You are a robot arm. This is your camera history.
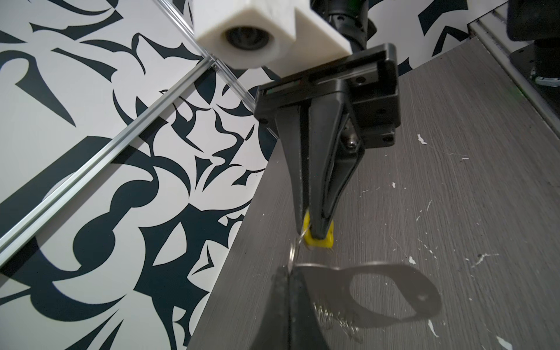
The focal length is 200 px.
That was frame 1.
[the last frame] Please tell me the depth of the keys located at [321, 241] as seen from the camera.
12.2 centimetres.
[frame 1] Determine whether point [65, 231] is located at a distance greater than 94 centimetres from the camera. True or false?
false
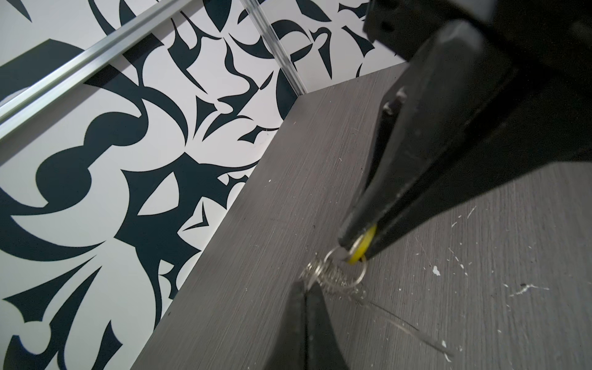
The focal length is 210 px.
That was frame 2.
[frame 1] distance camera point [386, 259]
The depth is 31.4 centimetres.
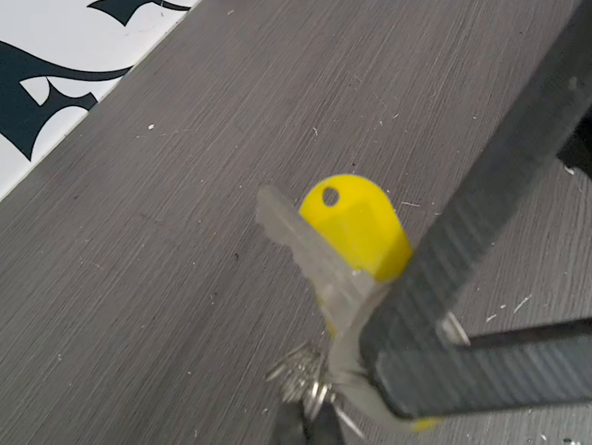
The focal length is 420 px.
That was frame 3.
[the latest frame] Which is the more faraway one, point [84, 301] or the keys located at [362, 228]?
Point [84, 301], by depth.
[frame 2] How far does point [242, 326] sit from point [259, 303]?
Straight line: 4.2 centimetres.
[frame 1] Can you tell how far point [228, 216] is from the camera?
The depth is 69.7 centimetres.
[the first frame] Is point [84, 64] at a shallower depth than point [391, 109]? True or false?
false
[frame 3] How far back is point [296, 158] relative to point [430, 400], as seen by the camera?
Approximately 37.4 centimetres.
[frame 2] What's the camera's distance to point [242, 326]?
Estimated at 35.6 centimetres.
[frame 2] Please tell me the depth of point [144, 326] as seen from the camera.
48.1 centimetres from the camera.
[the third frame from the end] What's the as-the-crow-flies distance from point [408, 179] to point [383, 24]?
My estimate is 46.0 centimetres.
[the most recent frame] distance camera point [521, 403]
Its depth is about 6.7 centimetres.
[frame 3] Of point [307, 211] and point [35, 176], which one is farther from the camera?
That's point [35, 176].
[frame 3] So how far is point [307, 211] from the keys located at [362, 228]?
Around 1.2 centimetres, point to point.
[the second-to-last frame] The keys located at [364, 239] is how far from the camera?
Roughly 8.4 centimetres.
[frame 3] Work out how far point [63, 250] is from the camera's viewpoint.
Maybe 44.2 centimetres.
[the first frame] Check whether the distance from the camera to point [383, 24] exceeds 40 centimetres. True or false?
true
